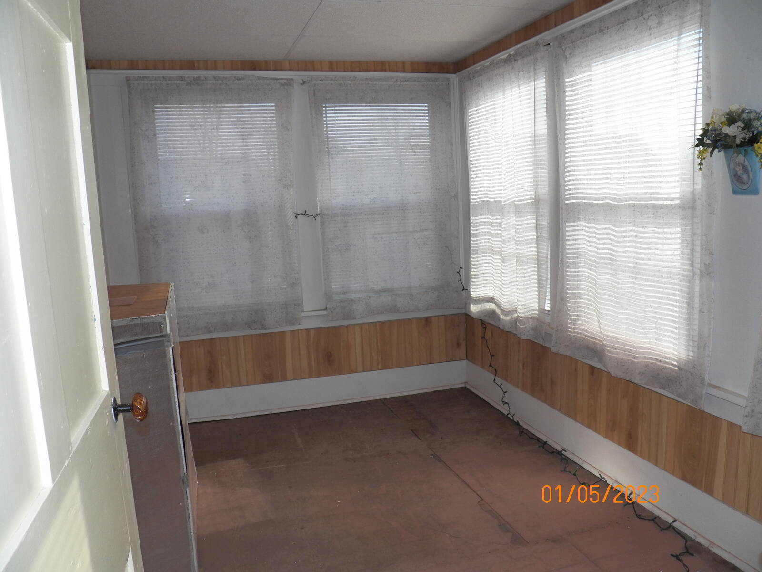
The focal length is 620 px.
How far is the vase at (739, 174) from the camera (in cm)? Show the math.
Edge pixels: (740, 148), (749, 195)
Real size ≈ 15.7 cm
Size in pixels = √((749 − 740)² + (195 − 148)²) = 48 px
Distance from the camera = focal length × real size / size in pixels = 620 × 15.7 / 48 = 202.8 cm
